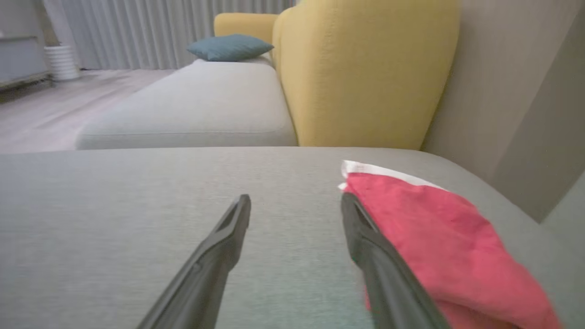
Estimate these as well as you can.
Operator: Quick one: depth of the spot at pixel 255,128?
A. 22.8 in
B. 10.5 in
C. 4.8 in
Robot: A
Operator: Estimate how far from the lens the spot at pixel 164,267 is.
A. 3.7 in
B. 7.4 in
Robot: B
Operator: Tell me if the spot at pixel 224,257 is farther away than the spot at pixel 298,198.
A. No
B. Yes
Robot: A
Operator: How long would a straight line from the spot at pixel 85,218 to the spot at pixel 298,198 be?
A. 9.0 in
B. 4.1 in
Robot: A
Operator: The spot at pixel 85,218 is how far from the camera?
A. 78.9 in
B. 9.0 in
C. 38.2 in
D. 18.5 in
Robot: B
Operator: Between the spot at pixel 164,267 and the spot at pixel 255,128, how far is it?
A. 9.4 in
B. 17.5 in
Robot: B
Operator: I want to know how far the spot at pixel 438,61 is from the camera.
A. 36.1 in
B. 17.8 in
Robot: B
